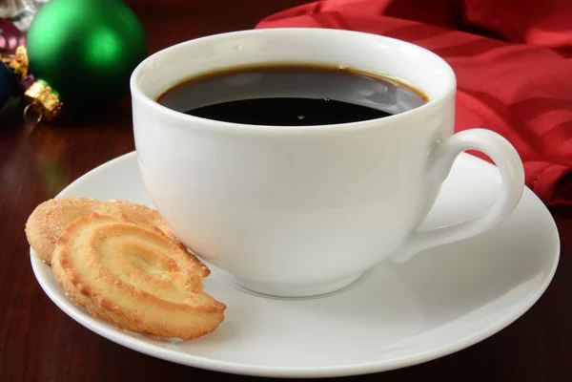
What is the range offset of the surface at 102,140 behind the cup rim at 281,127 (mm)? 176 mm more distance.
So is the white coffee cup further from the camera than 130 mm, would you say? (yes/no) Yes.
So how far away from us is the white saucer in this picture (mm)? The white saucer sits about 305 mm away.
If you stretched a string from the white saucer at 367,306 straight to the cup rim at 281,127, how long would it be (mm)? Approximately 61 mm.
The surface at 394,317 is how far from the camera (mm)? The surface at 394,317 sits about 299 mm away.
